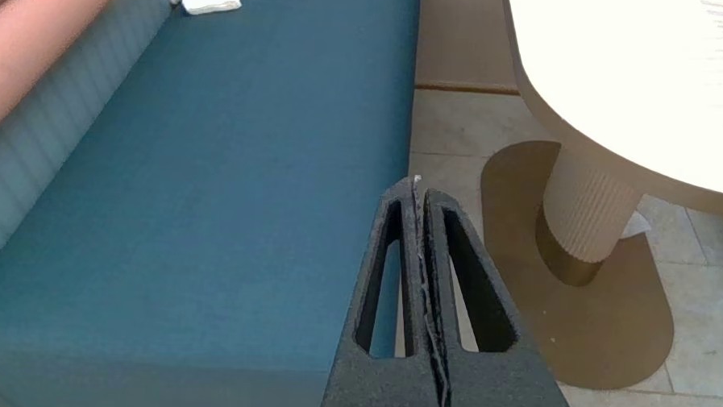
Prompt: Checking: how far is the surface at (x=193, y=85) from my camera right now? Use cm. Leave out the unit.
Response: 94.3

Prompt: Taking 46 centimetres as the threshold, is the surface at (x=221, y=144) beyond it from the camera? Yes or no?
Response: yes

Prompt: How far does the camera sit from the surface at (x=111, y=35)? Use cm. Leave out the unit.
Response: 94.8

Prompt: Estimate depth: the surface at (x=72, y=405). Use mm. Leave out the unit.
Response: 726

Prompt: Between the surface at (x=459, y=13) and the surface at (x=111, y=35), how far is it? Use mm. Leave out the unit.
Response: 1043

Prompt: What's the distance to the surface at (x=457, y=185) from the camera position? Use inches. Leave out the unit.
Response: 59.7

